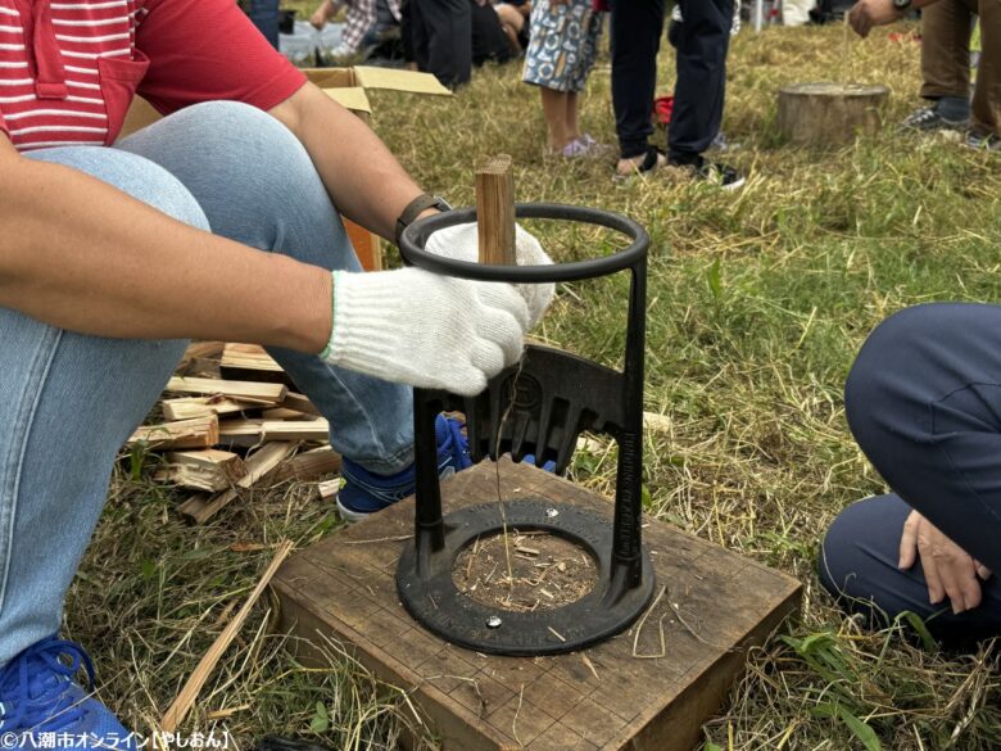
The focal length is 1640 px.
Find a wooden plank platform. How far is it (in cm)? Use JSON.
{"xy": [561, 683], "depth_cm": 132.6}
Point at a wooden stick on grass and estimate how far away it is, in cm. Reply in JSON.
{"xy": [217, 648], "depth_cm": 145.7}
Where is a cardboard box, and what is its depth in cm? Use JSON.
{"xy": [347, 96], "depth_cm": 200.0}
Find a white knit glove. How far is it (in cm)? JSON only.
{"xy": [426, 328], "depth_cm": 128.2}
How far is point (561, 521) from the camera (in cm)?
151.6
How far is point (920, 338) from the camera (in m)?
1.288
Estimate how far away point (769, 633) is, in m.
1.425
